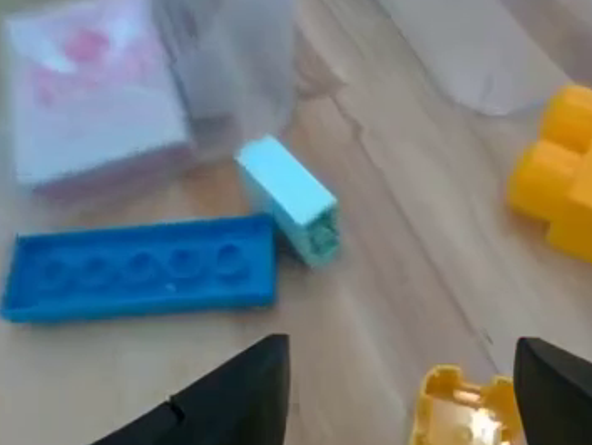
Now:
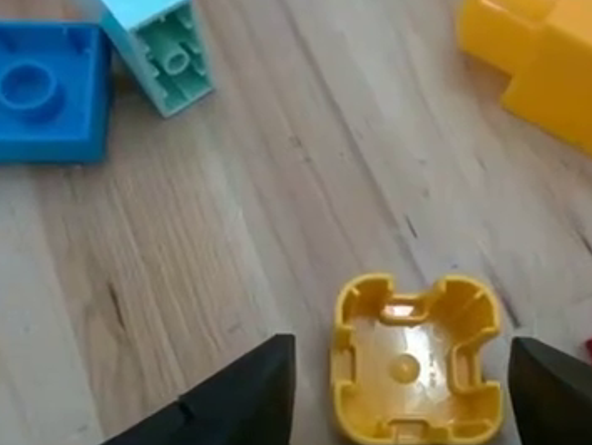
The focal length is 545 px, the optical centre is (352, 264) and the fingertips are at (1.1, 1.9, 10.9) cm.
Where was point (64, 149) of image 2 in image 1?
[254, 298]
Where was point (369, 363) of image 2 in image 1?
[441, 426]
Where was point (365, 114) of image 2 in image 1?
[447, 257]
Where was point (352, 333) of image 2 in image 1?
[430, 402]
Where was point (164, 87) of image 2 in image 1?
[315, 254]
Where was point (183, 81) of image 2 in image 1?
[326, 248]
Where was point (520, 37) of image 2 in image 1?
[553, 200]
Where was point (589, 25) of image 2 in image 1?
out of view
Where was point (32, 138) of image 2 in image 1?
[236, 293]
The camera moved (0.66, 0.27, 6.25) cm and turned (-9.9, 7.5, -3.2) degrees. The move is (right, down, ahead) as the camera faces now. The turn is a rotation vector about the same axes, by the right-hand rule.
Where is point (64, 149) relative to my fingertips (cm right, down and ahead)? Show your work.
Match in image 1: (254, 298)
Lens distortion: small
With the camera's turn undone = (254, 298) rotated by (9.9, -7.5, 3.2) degrees = (178, 195)
Disparity in x = 178 - 64 = 114 px
Pixels from centre = 178 - 352 = -174 px
Depth = (focal length * move right - pixels from centre * move ahead) / disparity = (545 * 0.66 - (-174) * 6.25) / 114 = (359.7 - (-1087.5)) / 114 = 1447.2 / 114 = 12.7 cm
Right of the camera = (x - centre x) * depth / focal length = (64 - 352) * 12.7 / 545 = -6.7 cm
Down from the camera = (y - centre y) * depth / focal length = (149 - 264) * 12.7 / 545 = -2.7 cm
From the fingertips = (right, down, depth) - fingertips = (-6.7, -2.7, 12.7) - (1.1, 1.9, 10.9) = (-7.8, -4.6, 1.8) cm
If I closed now, would that point be between the fingertips? no
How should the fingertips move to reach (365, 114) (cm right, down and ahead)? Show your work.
Match in image 1: (447, 257)
Lens distortion: small
With the camera's turn undone = (447, 257) rotated by (9.9, -7.5, 3.2) degrees = (378, 166)
Disparity in y = 166 - 114 = 52 px
Pixels from centre = 166 - 264 = -98 px
Depth = (focal length * move down - pixels from centre * move ahead) / disparity = (545 * 0.27 - (-98) * 6.25) / 52 = (147.15 - (-612.5)) / 52 = 759.65 / 52 = 14.6 cm
Right of the camera = (x - centre x) * depth / focal length = (365 - 352) * 14.6 / 545 = 0.3 cm
Down from the camera = (y - centre y) * depth / focal length = (114 - 264) * 14.6 / 545 = -4.0 cm
From the fingertips = (right, down, depth) - fingertips = (0.3, -4.0, 14.6) - (1.1, 1.9, 10.9) = (-0.8, -5.9, 3.7) cm
If I closed now, would that point be between the fingertips? no
